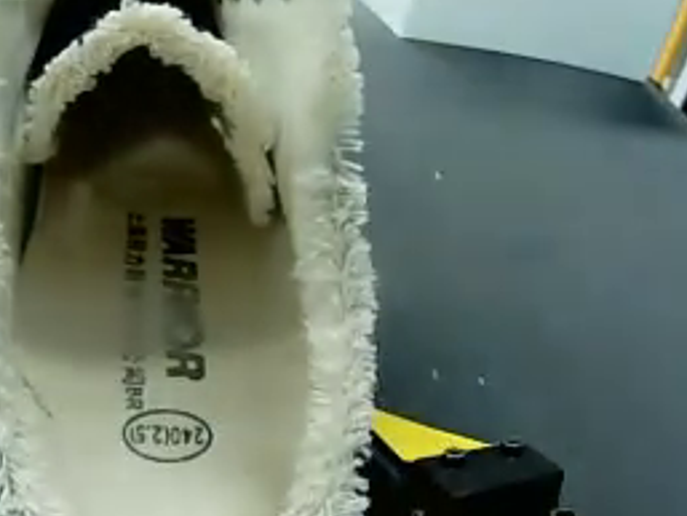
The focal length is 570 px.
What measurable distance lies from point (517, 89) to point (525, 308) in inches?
7.44

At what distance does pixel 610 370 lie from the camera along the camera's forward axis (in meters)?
0.189

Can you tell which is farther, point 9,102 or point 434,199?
point 434,199

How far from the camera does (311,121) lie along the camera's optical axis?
0.332ft

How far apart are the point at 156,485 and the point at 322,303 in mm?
44

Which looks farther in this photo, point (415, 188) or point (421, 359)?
point (415, 188)

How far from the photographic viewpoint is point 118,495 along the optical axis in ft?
0.288

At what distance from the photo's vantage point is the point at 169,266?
0.403 feet

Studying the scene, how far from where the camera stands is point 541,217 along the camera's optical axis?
24.0 cm

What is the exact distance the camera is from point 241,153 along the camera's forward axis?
12.2 centimetres

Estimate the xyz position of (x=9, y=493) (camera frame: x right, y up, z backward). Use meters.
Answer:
(-0.048, -0.037, -0.070)

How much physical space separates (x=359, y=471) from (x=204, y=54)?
0.083 meters

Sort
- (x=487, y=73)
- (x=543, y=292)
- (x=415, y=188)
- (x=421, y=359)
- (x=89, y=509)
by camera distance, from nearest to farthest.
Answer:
1. (x=89, y=509)
2. (x=421, y=359)
3. (x=543, y=292)
4. (x=415, y=188)
5. (x=487, y=73)

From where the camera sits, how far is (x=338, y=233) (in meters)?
0.098

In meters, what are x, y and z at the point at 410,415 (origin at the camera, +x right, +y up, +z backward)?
(0.020, -0.042, -0.151)

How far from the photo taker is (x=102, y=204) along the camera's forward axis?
12.5 cm

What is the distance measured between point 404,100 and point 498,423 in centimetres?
17.3
